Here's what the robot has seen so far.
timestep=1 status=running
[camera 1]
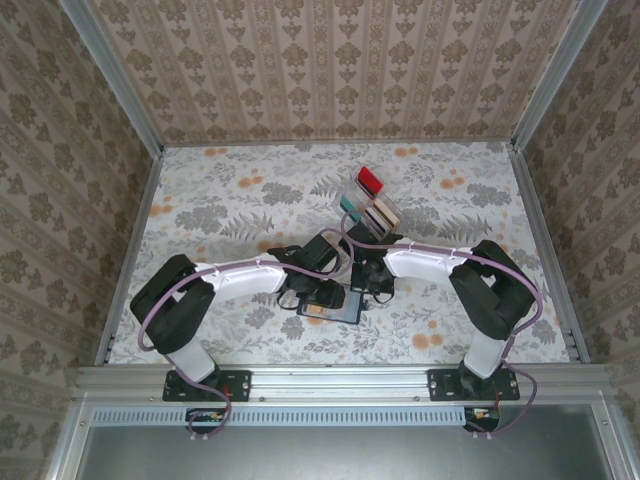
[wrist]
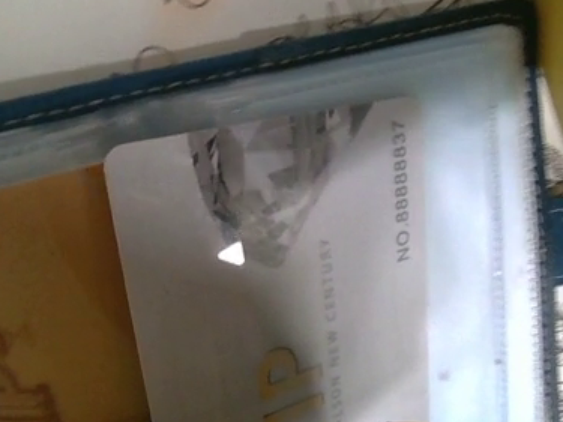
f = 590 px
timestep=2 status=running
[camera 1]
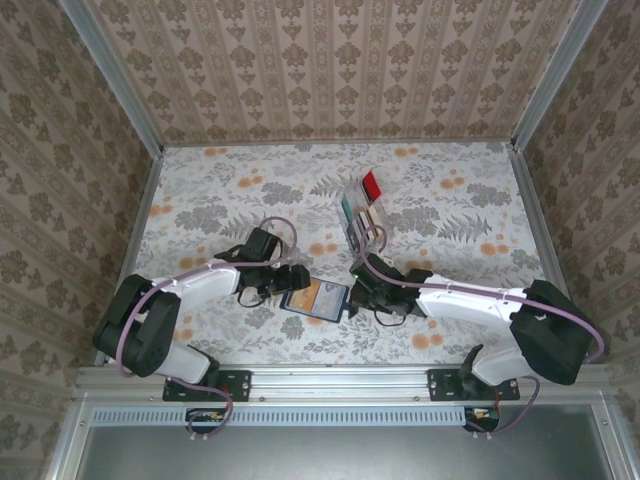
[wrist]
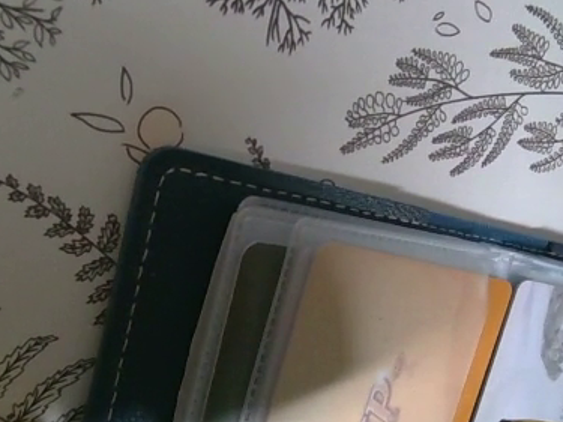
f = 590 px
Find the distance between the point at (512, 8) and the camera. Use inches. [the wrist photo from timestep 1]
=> 4.5 inches
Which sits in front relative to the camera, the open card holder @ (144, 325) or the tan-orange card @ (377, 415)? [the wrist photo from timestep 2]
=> the open card holder
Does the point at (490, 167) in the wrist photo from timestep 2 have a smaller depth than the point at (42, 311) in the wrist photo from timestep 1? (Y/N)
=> N
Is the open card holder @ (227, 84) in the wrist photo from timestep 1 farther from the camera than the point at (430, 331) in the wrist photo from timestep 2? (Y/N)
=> N
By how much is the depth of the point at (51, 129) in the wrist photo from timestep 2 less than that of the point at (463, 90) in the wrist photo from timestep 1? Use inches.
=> 1.0 inches
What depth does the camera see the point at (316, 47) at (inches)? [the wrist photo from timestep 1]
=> 3.9 inches
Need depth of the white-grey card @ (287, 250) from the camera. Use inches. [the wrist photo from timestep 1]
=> 3.7 inches
